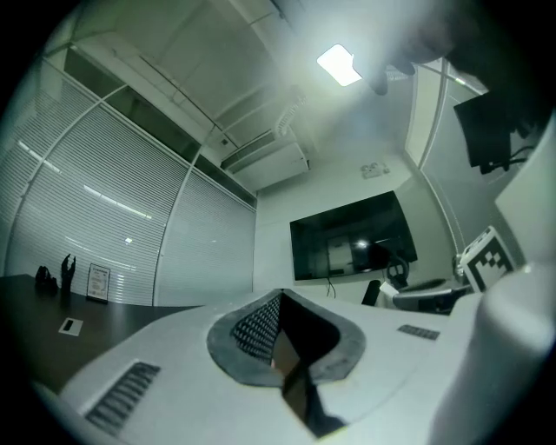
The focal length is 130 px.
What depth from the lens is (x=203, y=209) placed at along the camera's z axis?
1.42 m

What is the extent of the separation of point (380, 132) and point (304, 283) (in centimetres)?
291.7

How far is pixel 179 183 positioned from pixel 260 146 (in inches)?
43.12

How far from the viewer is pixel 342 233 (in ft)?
4.27

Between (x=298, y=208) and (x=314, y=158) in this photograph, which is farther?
(x=314, y=158)

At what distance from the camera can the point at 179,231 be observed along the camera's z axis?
110.9cm

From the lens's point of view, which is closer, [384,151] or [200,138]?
[200,138]

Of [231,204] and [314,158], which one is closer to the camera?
[231,204]

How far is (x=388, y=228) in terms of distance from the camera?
106.1 cm

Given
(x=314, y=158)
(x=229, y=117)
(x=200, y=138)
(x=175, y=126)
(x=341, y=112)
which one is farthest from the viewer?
(x=314, y=158)

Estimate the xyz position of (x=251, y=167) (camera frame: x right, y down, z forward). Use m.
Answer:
(-0.450, -0.861, 1.899)

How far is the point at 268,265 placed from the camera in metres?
1.86

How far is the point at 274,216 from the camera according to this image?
2169 mm

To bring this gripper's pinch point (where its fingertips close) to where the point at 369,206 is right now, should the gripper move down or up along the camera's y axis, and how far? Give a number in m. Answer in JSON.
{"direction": "up", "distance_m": 0.231}

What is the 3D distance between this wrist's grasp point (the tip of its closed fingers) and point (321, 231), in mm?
1398

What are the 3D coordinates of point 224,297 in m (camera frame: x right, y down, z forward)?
(-0.673, 0.893, 1.378)

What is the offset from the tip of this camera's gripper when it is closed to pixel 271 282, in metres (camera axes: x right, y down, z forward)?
(-0.138, 0.768, 1.625)

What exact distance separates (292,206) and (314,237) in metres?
0.81

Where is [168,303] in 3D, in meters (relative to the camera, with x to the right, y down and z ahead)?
(-0.985, 0.706, 0.827)

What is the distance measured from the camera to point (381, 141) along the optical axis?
1.80 meters

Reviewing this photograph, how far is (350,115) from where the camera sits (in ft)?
5.39

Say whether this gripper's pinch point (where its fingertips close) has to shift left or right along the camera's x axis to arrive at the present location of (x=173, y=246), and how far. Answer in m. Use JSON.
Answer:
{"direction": "left", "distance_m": 1.020}

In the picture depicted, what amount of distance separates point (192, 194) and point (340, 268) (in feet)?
5.84

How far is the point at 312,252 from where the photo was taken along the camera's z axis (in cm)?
141.5

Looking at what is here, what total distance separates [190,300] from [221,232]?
0.86m

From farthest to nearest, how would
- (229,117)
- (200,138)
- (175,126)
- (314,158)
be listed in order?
1. (314,158)
2. (229,117)
3. (200,138)
4. (175,126)

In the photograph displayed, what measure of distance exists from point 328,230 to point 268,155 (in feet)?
4.27
